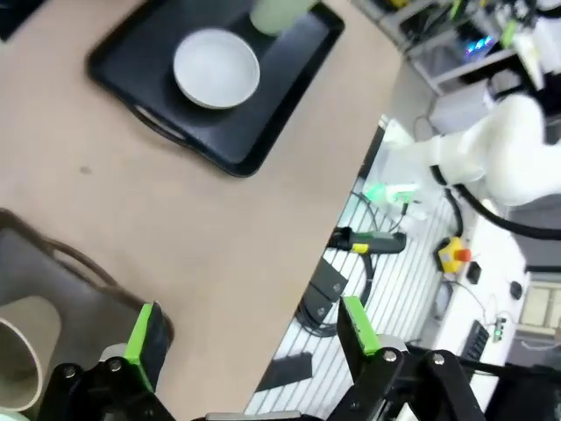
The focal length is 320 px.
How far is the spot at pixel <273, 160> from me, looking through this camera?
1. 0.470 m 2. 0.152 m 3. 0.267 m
1
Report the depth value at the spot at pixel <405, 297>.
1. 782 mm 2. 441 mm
1
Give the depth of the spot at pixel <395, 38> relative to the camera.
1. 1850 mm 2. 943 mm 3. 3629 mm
1
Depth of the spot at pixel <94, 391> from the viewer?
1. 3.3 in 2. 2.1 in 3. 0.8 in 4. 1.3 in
1
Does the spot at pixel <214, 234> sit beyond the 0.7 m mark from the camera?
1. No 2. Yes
1
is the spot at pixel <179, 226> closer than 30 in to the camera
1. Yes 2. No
1
